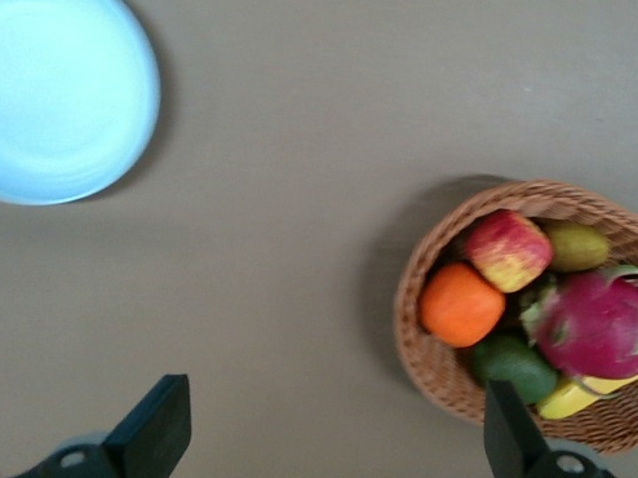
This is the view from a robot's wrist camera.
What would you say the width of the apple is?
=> 6.8 cm.
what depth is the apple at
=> 42.6 cm.
